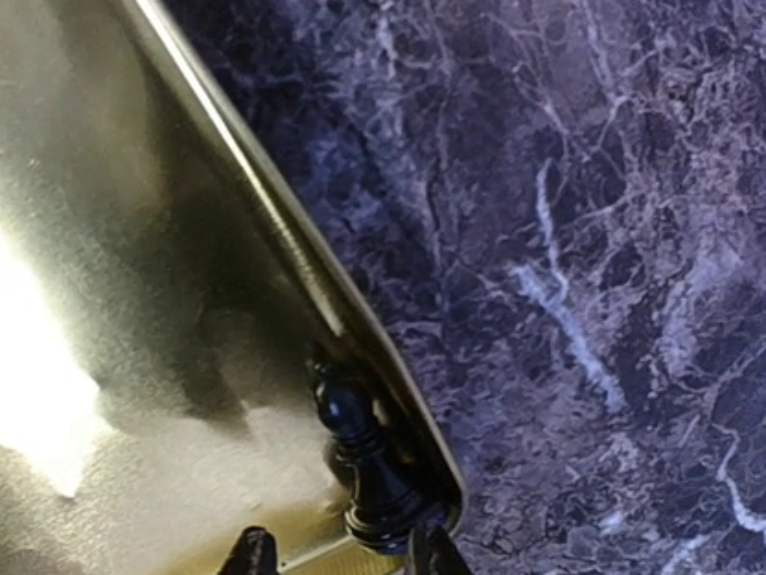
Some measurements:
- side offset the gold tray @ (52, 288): 4.6 centimetres left
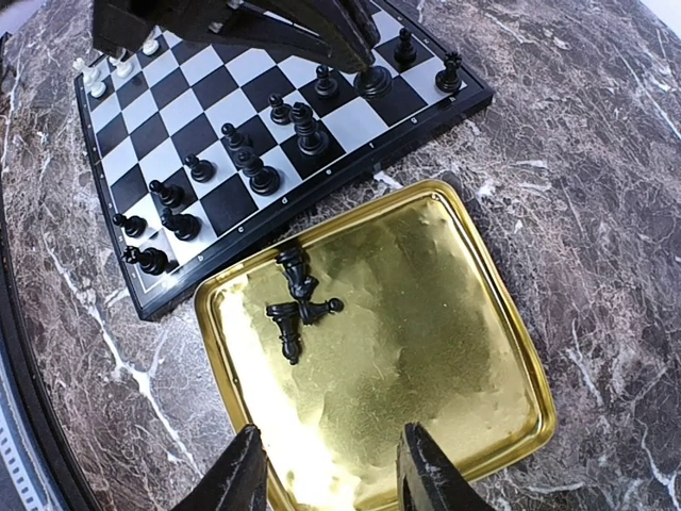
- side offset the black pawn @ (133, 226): 13.5 centimetres left
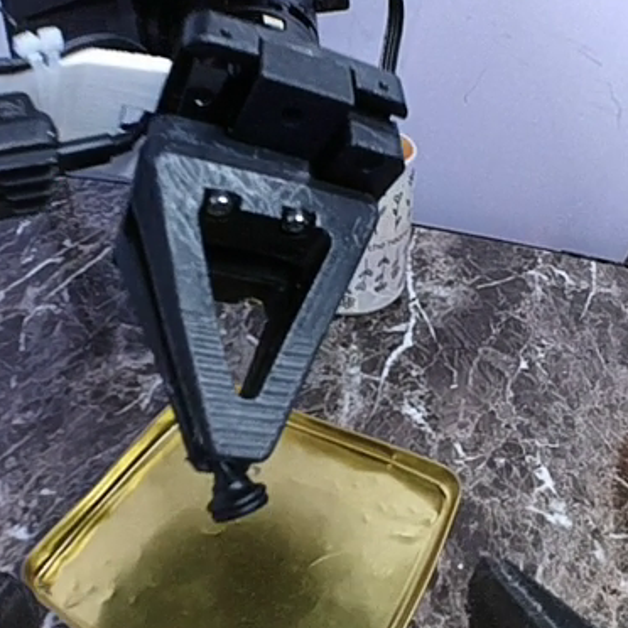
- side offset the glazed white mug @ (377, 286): 9.2 centimetres right
